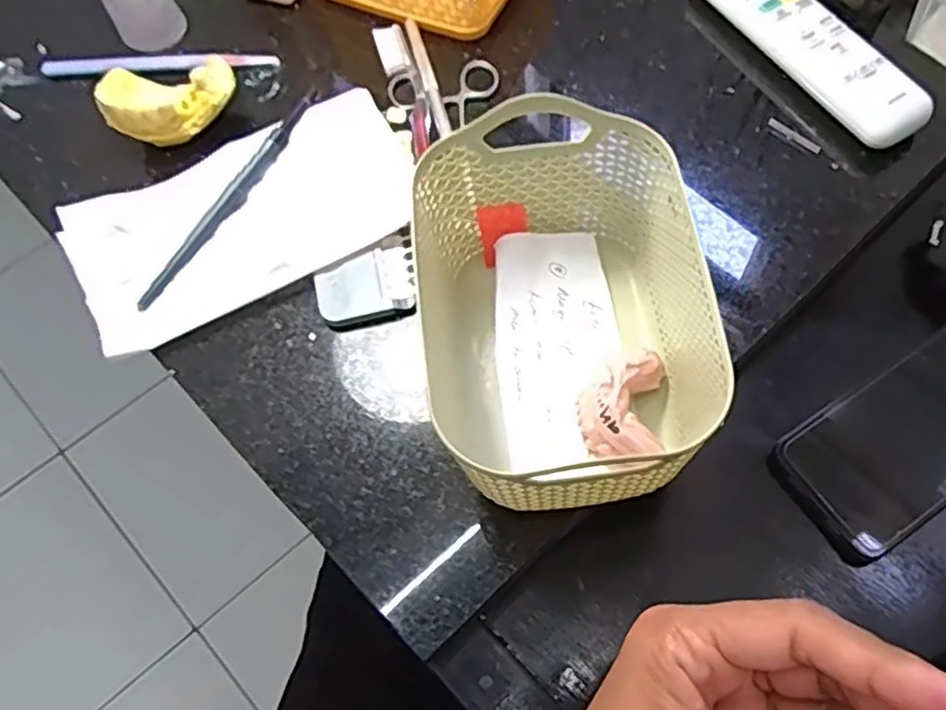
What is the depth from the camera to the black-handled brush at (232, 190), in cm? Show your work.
Edges: (316, 90), (142, 311)
True size across the line of sight ~ 16.0 cm
Apparent size = sqrt((316 - 142)**2 + (311 - 90)**2) = 281 px
Focal length ~ 680 px
Distance from the camera = focal length * true size / apparent size = 680 * 16.0 / 281 = 38.7 cm
